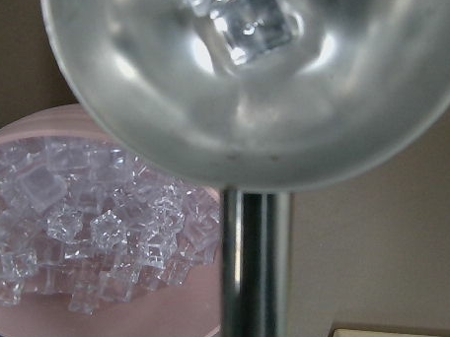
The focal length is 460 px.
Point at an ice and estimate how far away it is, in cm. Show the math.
Pixel: (251, 23)
Edge pixels: (222, 37), (281, 9)
Span in pixels = sqrt((281 - 222)^2 + (37 - 9)^2) = 65 px
Real span: about 1.9 cm
Depth = focal length * real span / span in pixels = 460 * 1.9 / 65 = 13.4 cm
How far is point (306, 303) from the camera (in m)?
0.437
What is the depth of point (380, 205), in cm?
37.2
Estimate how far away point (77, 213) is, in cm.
30.6
